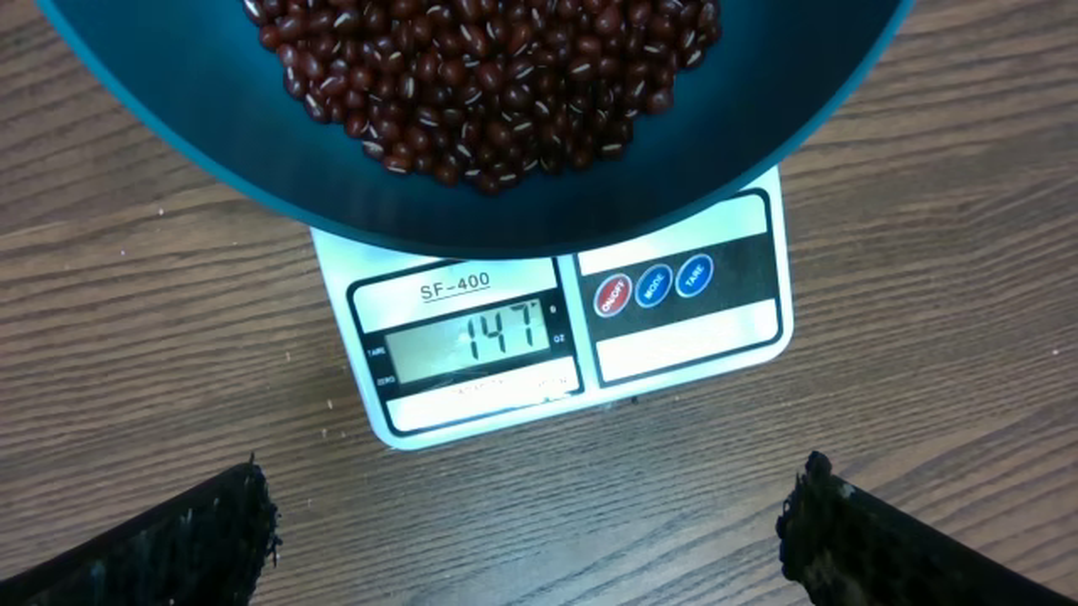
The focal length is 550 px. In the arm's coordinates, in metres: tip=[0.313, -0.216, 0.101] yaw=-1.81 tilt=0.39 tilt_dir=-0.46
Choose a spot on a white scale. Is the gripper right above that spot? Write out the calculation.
White scale: pixel (496, 344)
Going straight down, the gripper lands at: (514, 381)
Error right in the image ~ -0.006 m
Error up in the image ~ 0.013 m
Image right, in the arm's axes = (cos(yaw), sin(yaw)) = (cos(-1.81), sin(-1.81)) = (-0.237, -0.972)
Image up, in the arm's axes = (-sin(yaw), cos(yaw)) = (0.972, -0.237)
Move = error right * image right + error up * image up = -0.006 * (-0.237, -0.972) + 0.013 * (0.972, -0.237) = (0.014, 0.003) m
New position = tip + move = (0.313, -0.216) + (0.014, 0.003) = (0.327, -0.213) m
Length of the move = sqrt(0.014**2 + 0.003**2) = 0.014 m
Lined up (within 0.02 m)? 0.014 < 0.02, so yes
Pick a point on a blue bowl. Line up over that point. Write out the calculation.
Blue bowl: pixel (170, 51)
Going straight down, the gripper lands at: (514, 381)
Error right in the image ~ -0.073 m
Error up in the image ~ 0.082 m
Image right, in the arm's axes = (cos(yaw), sin(yaw)) = (cos(-1.81), sin(-1.81)) = (-0.237, -0.972)
Image up, in the arm's axes = (-sin(yaw), cos(yaw)) = (0.972, -0.237)
Move = error right * image right + error up * image up = -0.073 * (-0.237, -0.972) + 0.082 * (0.972, -0.237) = (0.097, 0.052) m
New position = tip + move = (0.313, -0.216) + (0.097, 0.052) = (0.410, -0.164) m
Length of the move = sqrt(0.097**2 + 0.052**2) = 0.110 m
Lined up to begin with (within 0.02 m)? 0.110 >= 0.02, so no
